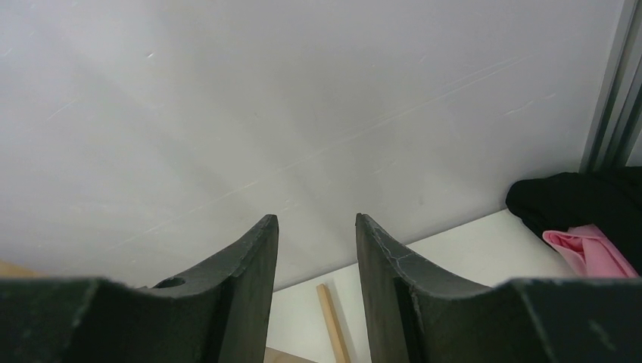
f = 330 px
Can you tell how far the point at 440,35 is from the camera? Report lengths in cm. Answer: I'd estimate 26.1 cm.
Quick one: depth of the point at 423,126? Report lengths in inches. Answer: About 13.0 in.
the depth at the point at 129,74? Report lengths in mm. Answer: Around 248 mm.
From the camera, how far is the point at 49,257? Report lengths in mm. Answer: Around 400 mm.
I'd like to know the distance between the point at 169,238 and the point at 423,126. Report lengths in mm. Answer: Approximately 328 mm.
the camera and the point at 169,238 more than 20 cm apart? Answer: yes
